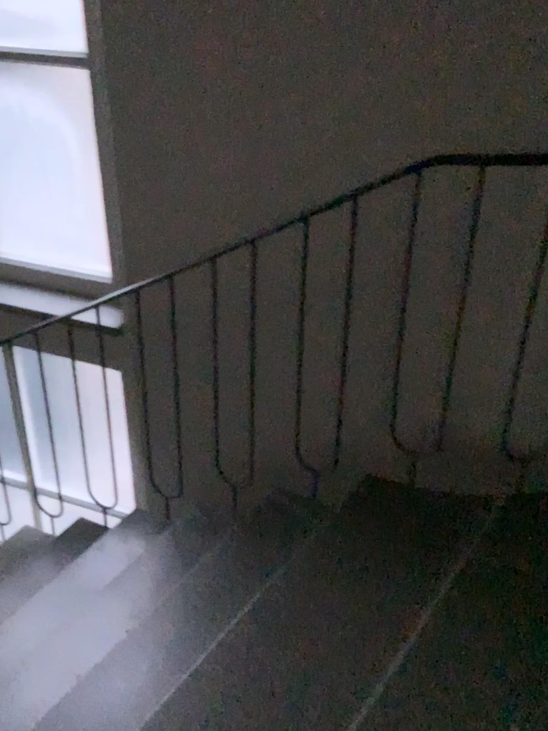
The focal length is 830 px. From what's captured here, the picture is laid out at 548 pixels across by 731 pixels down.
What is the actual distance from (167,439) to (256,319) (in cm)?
63

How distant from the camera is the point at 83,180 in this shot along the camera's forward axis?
10.4ft

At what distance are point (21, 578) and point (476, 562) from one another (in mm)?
1666

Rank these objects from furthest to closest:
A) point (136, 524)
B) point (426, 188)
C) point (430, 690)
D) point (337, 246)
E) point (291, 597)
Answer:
point (136, 524), point (337, 246), point (426, 188), point (291, 597), point (430, 690)

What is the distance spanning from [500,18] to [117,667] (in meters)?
1.88

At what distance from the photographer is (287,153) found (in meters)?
2.54

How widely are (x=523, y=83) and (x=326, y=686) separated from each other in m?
1.58

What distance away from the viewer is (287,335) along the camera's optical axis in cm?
283

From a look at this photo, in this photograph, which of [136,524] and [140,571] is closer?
[140,571]

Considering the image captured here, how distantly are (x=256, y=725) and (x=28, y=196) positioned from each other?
7.85 feet

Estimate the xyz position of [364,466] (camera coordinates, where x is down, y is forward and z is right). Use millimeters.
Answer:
(356, 2906, 320)

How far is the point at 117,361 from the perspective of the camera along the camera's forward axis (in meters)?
3.29

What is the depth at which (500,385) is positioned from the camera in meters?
2.60

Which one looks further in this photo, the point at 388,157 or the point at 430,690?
the point at 388,157

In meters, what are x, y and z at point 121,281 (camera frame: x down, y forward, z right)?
(-0.32, 3.14, -0.58)

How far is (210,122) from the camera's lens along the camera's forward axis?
2.60 meters

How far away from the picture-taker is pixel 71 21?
2883mm

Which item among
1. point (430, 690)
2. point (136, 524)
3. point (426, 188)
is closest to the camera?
point (430, 690)

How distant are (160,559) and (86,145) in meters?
1.58

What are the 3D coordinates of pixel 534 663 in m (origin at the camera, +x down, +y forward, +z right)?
(0.64, 1.76, 0.56)

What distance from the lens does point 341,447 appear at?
2900 mm

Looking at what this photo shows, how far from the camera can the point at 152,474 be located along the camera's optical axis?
3157 mm

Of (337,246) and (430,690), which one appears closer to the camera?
(430,690)
